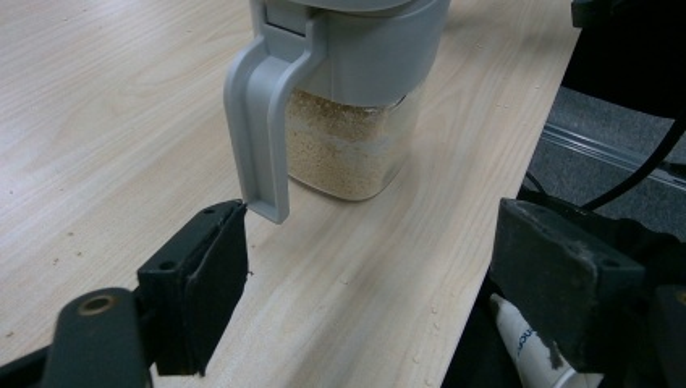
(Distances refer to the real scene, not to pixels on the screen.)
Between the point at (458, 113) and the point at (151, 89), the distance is 8.5 inches.
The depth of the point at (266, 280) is 6.5 inches.
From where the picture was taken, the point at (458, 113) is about 9.7 inches away.
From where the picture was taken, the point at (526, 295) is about 3.3 inches away.
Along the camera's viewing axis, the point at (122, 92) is 9.5 inches out.
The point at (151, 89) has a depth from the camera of 9.6 inches.
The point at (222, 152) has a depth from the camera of 8.4 inches.
